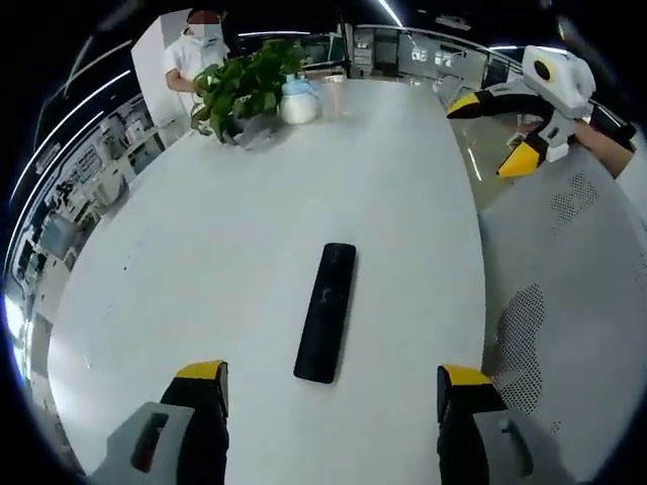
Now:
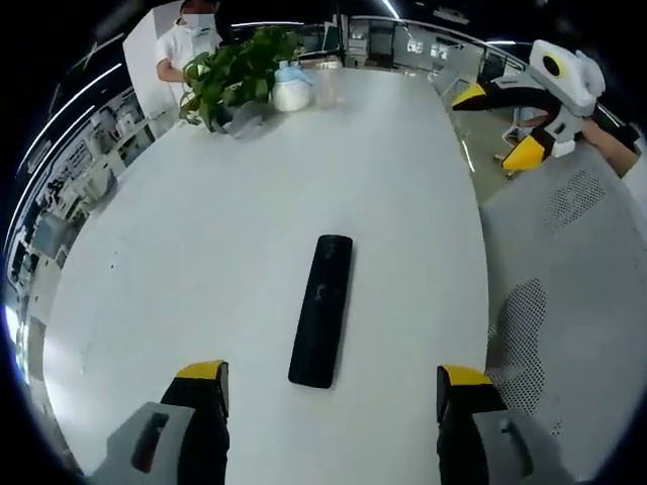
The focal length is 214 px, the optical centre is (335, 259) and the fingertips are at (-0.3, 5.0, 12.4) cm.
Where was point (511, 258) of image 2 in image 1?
[508, 264]
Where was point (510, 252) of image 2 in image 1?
[507, 258]
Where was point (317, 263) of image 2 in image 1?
[323, 268]
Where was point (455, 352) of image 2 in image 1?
[454, 353]
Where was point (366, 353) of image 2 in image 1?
[367, 352]
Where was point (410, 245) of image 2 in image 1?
[410, 252]
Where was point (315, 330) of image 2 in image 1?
[320, 330]
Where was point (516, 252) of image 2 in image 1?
[513, 258]
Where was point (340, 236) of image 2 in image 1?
[344, 245]
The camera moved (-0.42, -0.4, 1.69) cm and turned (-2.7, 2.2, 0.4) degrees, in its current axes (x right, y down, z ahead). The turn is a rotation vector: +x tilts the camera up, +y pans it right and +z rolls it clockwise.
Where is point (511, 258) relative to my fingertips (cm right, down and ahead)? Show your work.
Match in image 1: (508, 264)
Lens distortion: too large to triangulate
Depth ≈ 20.6 cm
Right of the camera ≈ 22.6 cm
Down from the camera ≈ -0.2 cm
From the fingertips = (right, down, depth) − fingertips = (22.6, -0.2, 20.6) − (-0.3, 5.0, 12.4) = (22.9, -5.2, 8.2) cm
Would closing now pinch that exact spot? no
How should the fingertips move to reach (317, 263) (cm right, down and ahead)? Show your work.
Match in image 1: (323, 268)
Lens distortion: small
Without the rotation = (323, 268) rotated by (2.7, -2.2, -0.4) degrees = (315, 258)
Shift in y = 258 − 263 = -5 px, too small to triangulate
Depth ≈ 20.9 cm
Right of the camera = (x − centre x) × depth / focal length = (317 − 335) × 20.9 / 214 = -1.8 cm
Down from the camera = (y − centre y) × depth / focal length = (263 − 259) × 20.9 / 214 = 0.4 cm
From the fingertips = (right, down, depth) − fingertips = (-1.8, 0.4, 20.9) − (-0.3, 5.0, 12.4) = (-1.5, -4.6, 8.5) cm
Would closing now pinch that exact spot? no
